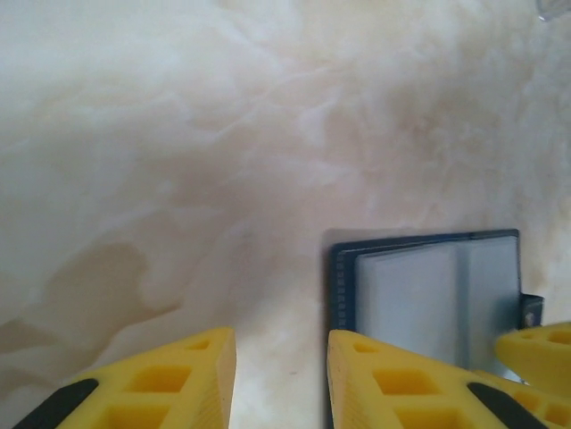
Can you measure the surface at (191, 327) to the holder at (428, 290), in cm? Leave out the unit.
10.7

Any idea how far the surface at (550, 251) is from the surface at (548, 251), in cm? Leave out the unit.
0.6

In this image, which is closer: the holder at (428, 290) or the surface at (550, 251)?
holder at (428, 290)

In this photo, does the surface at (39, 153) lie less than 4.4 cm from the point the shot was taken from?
Nope.

